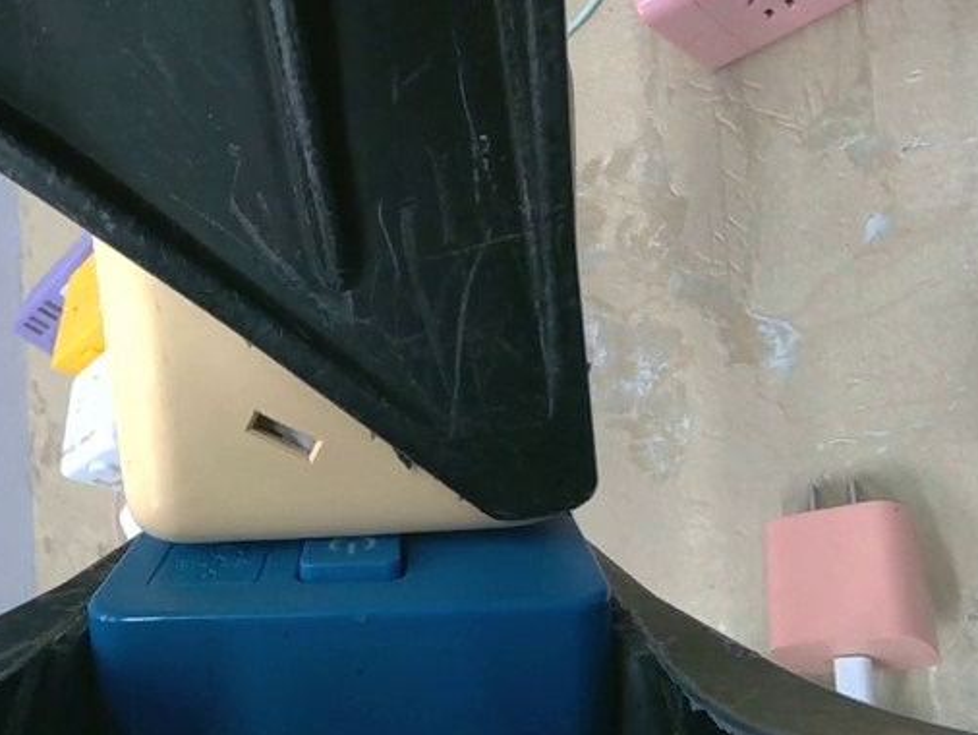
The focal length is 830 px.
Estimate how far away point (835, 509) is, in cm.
25.0
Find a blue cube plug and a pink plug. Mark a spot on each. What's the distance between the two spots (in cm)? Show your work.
Blue cube plug: pixel (356, 679), depth ≈ 8.9 cm
Pink plug: pixel (853, 616), depth ≈ 23.3 cm
Difference across the image ≈ 13.3 cm
Depth difference = 23.3 − 8.9 = 14.4 cm
Total distance = √(difference across the image² + depth difference²) = √(13.3² + 14.4²) = 19.6 cm
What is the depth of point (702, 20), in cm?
25.5
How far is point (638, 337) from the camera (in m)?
0.315
